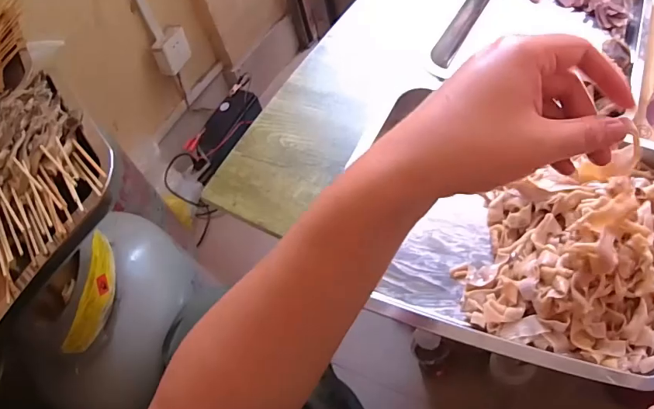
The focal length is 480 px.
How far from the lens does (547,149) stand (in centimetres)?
21.8

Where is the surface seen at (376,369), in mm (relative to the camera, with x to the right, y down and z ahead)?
(92, 350, 973)

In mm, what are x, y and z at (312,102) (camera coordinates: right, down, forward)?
(-20, -126, 590)

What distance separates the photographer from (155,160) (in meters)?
1.100

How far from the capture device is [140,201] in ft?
2.655

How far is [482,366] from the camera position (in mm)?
805

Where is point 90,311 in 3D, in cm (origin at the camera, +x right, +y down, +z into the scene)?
(-26.1, 11.6, 46.3)

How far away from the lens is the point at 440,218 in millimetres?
467

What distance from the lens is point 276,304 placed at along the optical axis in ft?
0.798

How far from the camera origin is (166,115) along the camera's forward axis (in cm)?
118.0

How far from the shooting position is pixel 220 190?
1.809ft

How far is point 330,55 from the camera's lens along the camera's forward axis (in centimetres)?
63.9
